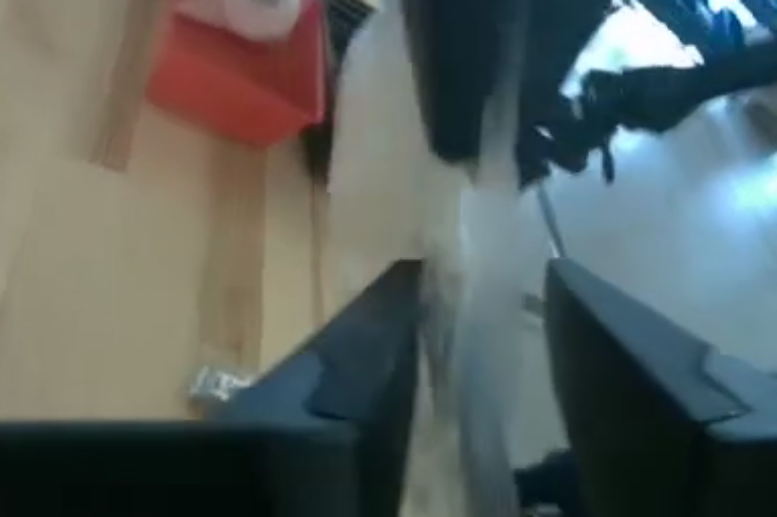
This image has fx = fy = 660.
The sachet near (x=477, y=321) sits 9.3 cm from the camera.
Laterally, the sachet near (x=477, y=321) lies away from the gripper tips by 0.4 cm to the left.
